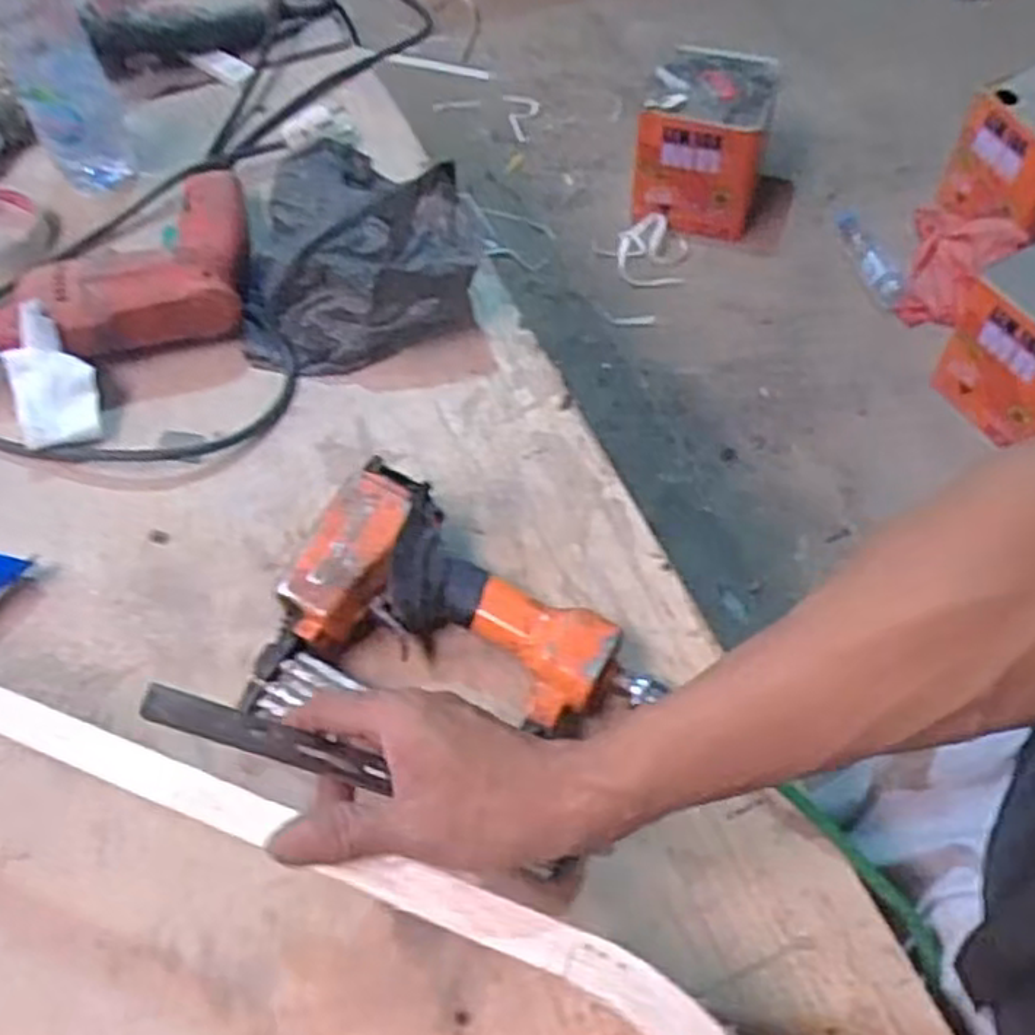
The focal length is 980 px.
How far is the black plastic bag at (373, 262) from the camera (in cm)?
73.9
